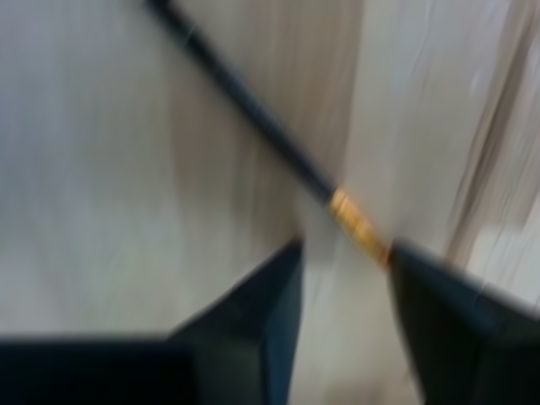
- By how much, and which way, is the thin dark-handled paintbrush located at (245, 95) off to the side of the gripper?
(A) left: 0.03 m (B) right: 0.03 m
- (A)
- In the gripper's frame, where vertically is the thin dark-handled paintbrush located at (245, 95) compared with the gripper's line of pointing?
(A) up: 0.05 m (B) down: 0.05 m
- (A)
